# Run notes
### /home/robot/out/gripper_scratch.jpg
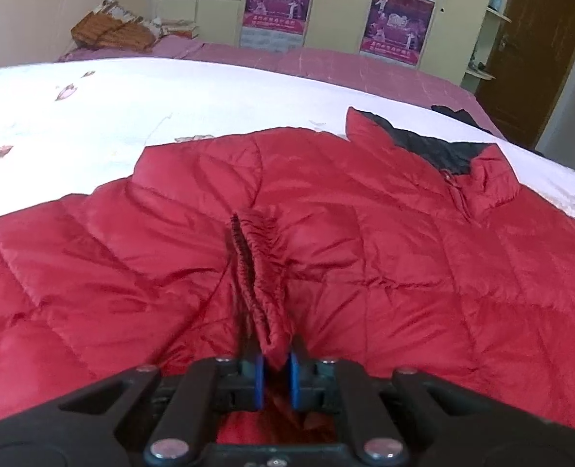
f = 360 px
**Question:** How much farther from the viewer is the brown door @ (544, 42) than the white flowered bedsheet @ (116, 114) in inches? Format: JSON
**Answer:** {"answer_in": 71.1}

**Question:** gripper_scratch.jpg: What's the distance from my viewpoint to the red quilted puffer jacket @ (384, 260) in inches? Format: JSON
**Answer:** {"answer_in": 7.3}

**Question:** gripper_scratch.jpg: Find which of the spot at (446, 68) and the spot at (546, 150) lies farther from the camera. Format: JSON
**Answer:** {"answer": "spot at (546, 150)"}

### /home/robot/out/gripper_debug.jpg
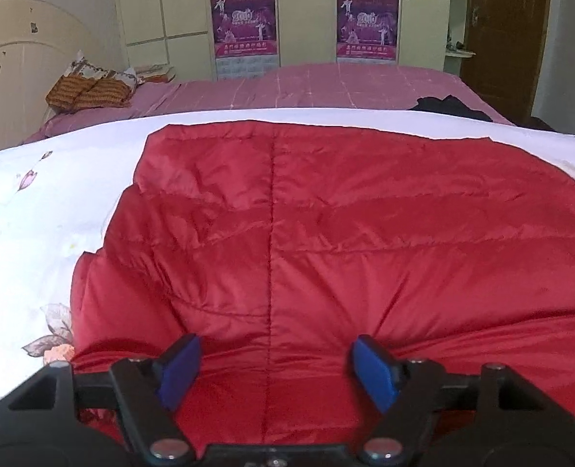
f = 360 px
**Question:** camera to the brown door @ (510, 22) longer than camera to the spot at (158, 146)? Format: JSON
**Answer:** {"answer": true}

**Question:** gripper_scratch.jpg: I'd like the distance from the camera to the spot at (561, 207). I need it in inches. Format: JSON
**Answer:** {"answer_in": 13.8}

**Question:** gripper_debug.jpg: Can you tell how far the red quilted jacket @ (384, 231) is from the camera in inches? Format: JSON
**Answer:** {"answer_in": 7.2}

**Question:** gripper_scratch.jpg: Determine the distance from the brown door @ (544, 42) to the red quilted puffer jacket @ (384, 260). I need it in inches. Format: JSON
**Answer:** {"answer_in": 128.6}

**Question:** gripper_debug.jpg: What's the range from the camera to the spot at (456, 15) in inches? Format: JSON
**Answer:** {"answer_in": 85.9}

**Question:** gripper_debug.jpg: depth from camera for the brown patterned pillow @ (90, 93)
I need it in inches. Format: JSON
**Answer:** {"answer_in": 51.8}

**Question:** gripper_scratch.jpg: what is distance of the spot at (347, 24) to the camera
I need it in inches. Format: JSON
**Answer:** {"answer_in": 76.8}

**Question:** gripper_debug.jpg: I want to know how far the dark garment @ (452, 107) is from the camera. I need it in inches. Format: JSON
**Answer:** {"answer_in": 37.0}

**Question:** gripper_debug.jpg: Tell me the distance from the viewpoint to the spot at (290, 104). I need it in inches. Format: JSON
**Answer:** {"answer_in": 46.5}

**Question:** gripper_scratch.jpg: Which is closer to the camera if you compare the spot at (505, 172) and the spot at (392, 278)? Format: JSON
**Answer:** {"answer": "spot at (392, 278)"}

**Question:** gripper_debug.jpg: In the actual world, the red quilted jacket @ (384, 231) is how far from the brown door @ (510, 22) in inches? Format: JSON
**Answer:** {"answer_in": 125.2}

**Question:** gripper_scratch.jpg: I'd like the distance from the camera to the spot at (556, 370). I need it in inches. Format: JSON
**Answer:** {"answer_in": 6.2}

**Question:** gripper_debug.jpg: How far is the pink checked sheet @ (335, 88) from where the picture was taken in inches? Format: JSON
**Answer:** {"answer_in": 53.2}

